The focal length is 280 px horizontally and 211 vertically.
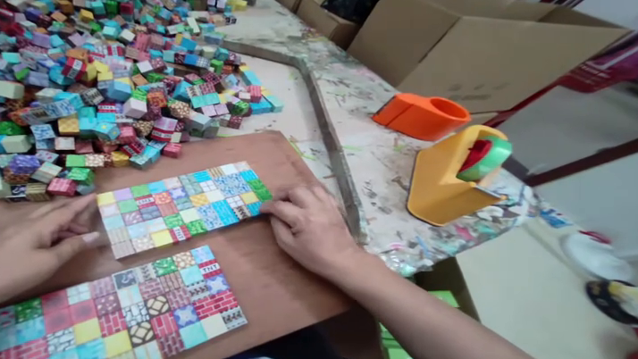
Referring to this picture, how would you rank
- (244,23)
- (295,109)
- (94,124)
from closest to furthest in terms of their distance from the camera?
(94,124), (295,109), (244,23)

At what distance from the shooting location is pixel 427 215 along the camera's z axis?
47.9cm

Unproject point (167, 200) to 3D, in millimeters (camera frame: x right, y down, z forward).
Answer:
(-175, 34, 304)

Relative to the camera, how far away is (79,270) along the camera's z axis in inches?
8.69

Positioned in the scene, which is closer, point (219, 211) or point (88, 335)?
point (88, 335)

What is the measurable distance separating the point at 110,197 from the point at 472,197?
45.4cm

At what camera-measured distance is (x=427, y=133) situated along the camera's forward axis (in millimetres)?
619

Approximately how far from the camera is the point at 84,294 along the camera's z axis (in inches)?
8.42

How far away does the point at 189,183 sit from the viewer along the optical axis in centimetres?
33.1

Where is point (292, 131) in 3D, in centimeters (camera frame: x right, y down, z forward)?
(-4.6, -11.1, 50.5)

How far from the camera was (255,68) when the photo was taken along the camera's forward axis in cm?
61.1

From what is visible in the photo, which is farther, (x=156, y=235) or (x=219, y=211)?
(x=219, y=211)

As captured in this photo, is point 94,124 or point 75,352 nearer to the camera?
point 75,352

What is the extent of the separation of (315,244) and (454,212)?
0.249m

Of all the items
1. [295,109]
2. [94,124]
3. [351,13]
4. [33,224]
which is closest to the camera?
[33,224]

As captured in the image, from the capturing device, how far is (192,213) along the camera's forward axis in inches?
12.12

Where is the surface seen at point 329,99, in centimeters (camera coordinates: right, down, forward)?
(1.9, -22.1, 61.9)

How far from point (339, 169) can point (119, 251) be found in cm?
32.7

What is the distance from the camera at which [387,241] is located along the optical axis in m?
0.433

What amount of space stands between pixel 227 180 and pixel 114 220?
0.150m

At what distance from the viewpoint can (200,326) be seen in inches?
9.74

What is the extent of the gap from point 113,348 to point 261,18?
39.06 inches

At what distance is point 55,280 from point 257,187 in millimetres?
250
